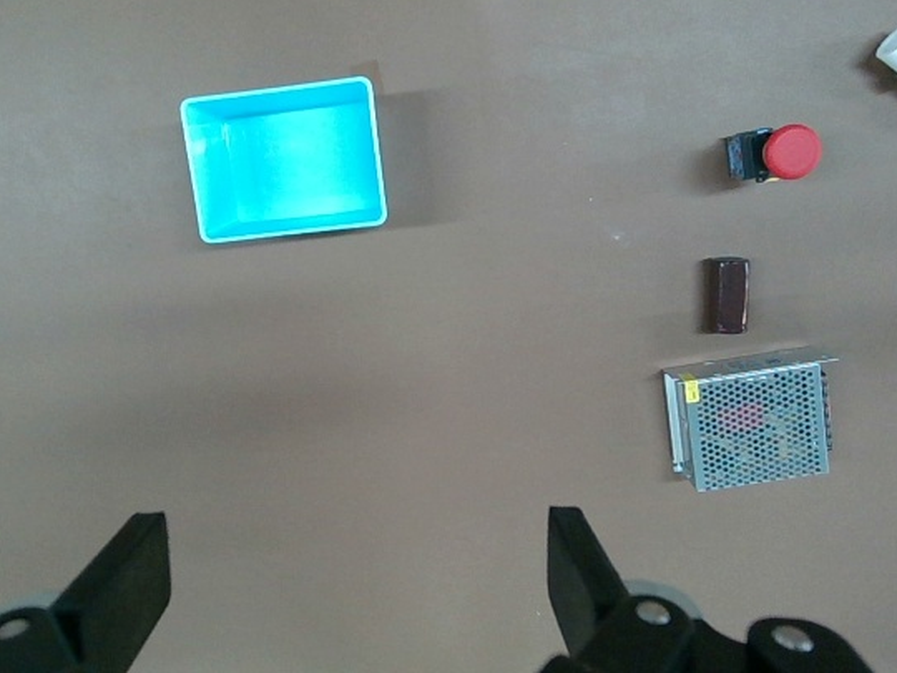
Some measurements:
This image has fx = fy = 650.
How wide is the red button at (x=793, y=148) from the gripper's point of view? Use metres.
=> Edge to edge, the red button at (x=793, y=148) spans 0.040m.
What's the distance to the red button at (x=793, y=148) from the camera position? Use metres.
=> In camera coordinates, the red button at (x=793, y=148) has a depth of 0.455m.
